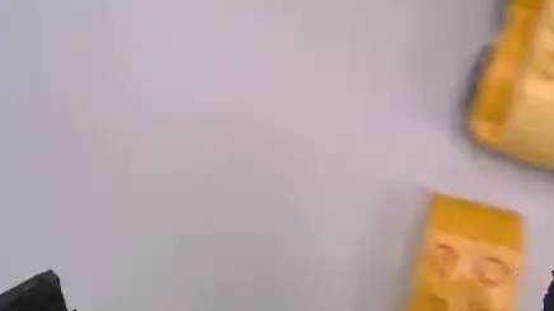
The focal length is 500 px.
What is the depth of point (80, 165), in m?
0.223
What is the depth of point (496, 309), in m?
0.153
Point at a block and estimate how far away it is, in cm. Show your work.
Position in the image: (460, 310)
Edges: (410, 283), (513, 307)
Span in pixels = √((513 − 410)² + (307 − 283)²) = 106 px
Real span ≈ 3.2 cm
Depth = focal length × real span / span in pixels = 500 × 3.2 / 106 = 15.1 cm
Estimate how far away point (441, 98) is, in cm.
20.2
